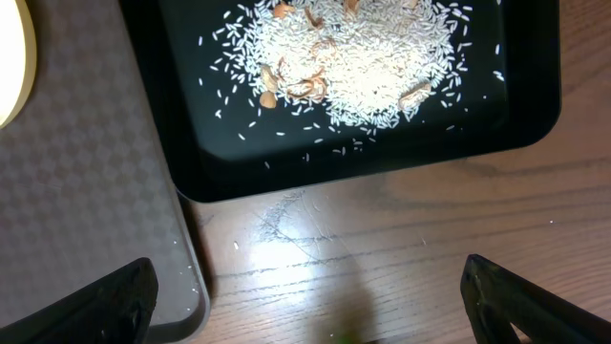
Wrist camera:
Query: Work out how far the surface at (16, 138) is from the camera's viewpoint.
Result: 267 mm
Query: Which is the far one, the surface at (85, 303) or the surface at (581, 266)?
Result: The surface at (581, 266)
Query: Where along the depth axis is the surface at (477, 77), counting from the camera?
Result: 236 mm
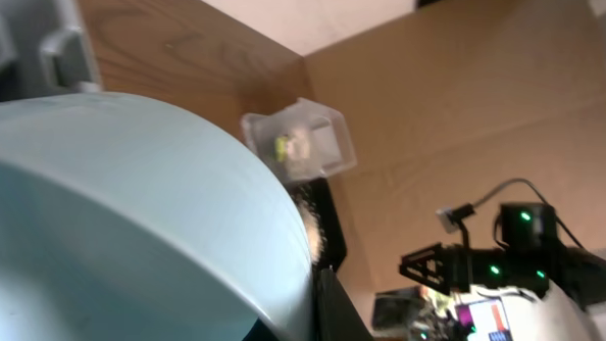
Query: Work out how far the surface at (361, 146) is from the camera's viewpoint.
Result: 1031 mm
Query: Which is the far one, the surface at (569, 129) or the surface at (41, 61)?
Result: The surface at (569, 129)
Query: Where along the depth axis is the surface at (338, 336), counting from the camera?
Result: 60 mm
